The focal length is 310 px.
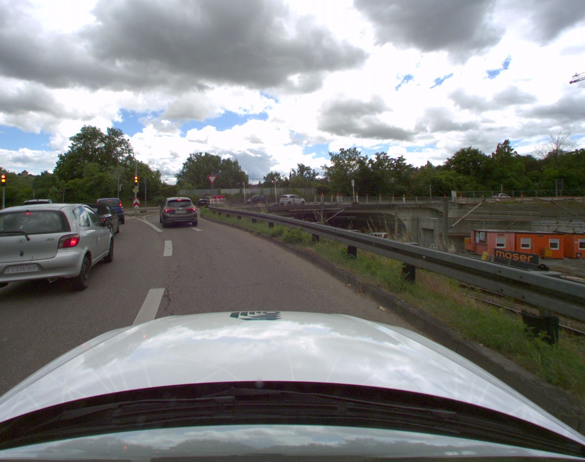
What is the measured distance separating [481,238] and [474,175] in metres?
33.6

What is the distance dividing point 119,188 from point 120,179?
1901 mm

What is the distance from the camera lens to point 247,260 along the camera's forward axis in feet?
23.7

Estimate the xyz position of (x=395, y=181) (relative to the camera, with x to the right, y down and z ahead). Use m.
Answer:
(20.14, -9.97, 64.68)

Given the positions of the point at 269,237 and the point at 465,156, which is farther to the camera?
the point at 465,156

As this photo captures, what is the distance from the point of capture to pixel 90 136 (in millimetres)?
49372

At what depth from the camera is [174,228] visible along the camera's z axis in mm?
14399

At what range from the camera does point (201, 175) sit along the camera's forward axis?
221 ft

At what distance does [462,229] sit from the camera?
4354 cm

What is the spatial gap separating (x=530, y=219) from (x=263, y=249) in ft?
145

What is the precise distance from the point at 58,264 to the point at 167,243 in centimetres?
542

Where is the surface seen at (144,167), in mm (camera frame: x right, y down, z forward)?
(-23299, -9622, 44450)

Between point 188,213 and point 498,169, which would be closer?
point 188,213

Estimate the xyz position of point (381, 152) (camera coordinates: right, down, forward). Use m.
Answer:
(17.37, -15.72, 63.79)

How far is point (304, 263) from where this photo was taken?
7.15 meters

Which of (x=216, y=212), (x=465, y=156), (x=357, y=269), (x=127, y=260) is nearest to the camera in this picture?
(x=357, y=269)

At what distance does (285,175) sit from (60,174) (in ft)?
138

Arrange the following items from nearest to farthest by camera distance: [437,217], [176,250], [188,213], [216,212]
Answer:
[176,250]
[188,213]
[216,212]
[437,217]

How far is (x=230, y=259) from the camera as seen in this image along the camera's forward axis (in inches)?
293

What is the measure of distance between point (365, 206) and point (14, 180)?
71528 millimetres

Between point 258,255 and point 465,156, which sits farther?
point 465,156

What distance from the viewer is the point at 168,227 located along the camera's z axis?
1477cm

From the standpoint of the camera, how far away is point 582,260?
34344 millimetres
